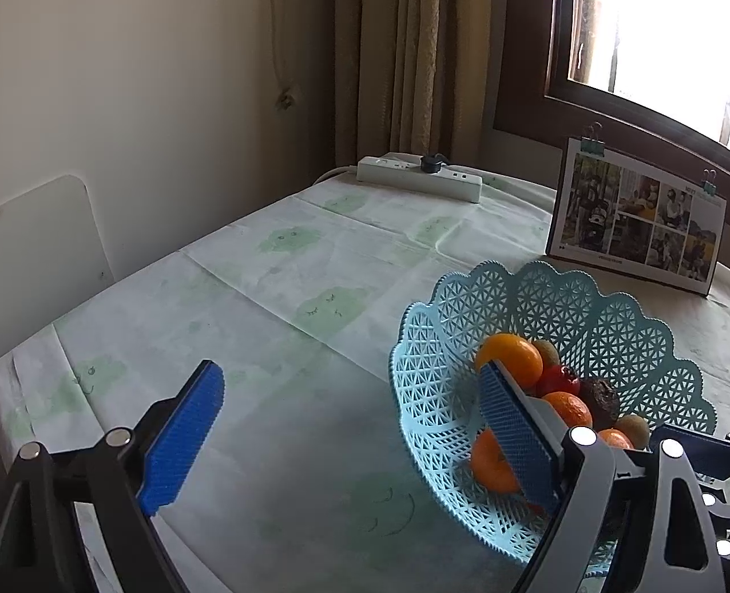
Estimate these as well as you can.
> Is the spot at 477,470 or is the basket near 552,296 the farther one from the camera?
the basket near 552,296
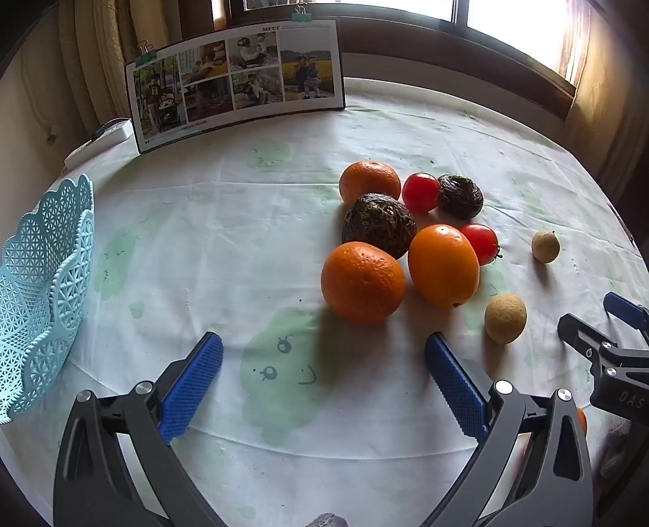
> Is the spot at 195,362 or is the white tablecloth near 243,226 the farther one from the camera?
the white tablecloth near 243,226
